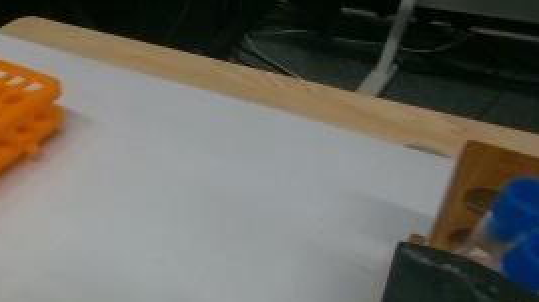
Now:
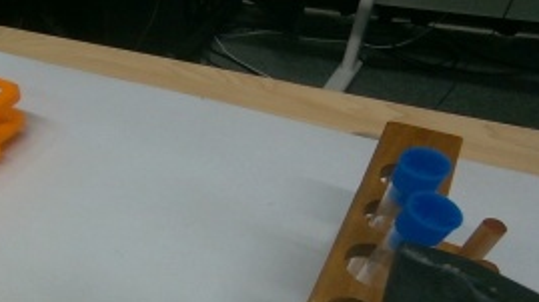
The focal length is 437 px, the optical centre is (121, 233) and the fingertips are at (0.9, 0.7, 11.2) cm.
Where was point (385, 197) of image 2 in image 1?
[480, 227]
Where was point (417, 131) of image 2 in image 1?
[503, 153]
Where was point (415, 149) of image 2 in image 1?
[523, 179]
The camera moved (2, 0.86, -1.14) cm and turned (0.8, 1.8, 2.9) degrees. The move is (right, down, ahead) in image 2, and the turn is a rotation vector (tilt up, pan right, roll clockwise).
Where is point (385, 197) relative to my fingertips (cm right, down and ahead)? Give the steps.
Match in image 1: (480, 227)
Lens distortion: small
With the camera's turn undone = (480, 227) rotated by (-0.8, -1.8, -2.9) degrees = (457, 216)
Shift in x = 457 - 385 = 72 px
Pixels from centre = 457 - 121 = 336 px
Depth = (focal length * move right - pixels from centre * move ahead) / shift = (437 * 2 - 336 * (-1.14)) / 72 = (874 - (-383.04)) / 72 = 1257.04 / 72 = 17.5 cm
Right of the camera = (x - centre x) * depth / focal length = (385 - 121) * 17.5 / 437 = 10.6 cm
Down from the camera = (y - centre y) * depth / focal length = (197 - 233) * 17.5 / 437 = -1.4 cm
Offset = (right, down, depth) - fingertips = (10.6, -1.4, 17.5) - (0.9, 0.7, 11.2) = (9.7, -2.1, 6.3) cm
Is that point where the fingertips would close? no
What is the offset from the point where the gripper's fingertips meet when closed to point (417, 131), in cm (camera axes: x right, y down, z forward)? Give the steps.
Match in image 1: (503, 153)
Lens distortion: small
With the camera's turn undone = (503, 153) rotated by (-0.8, -1.8, -2.9) degrees = (474, 143)
Shift in x = 474 - 417 = 57 px
Pixels from centre = 474 - 121 = 353 px
Depth = (focal length * move right - pixels from centre * move ahead) / shift = (437 * 2 - 353 * (-1.14)) / 57 = (874 - (-402.42)) / 57 = 1276.42 / 57 = 22.4 cm
Right of the camera ~ 15.3 cm
Down from the camera ~ -5.3 cm
Offset = (right, down, depth) - fingertips = (15.3, -5.3, 22.4) - (0.9, 0.7, 11.2) = (14.4, -6.0, 11.2) cm
Is that point where the fingertips would close? no
